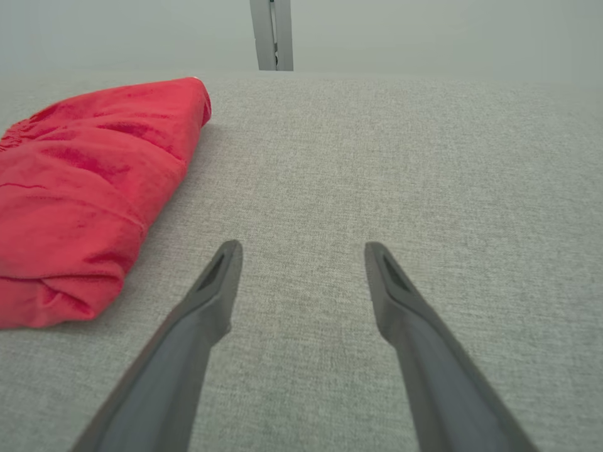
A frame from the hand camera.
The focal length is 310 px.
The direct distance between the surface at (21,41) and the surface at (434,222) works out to 97.7cm.
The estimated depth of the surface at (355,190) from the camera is 19.5cm.
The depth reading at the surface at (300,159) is 21.8cm.
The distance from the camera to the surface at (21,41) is 67.1cm.
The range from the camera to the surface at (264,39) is 61.1cm.
